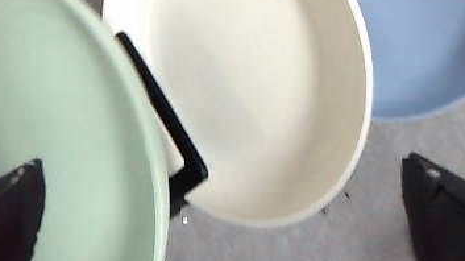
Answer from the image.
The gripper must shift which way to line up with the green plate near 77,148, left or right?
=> left
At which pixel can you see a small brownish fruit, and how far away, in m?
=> The camera can't see the small brownish fruit from here.
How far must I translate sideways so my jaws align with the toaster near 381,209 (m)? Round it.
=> I don't see a toaster.
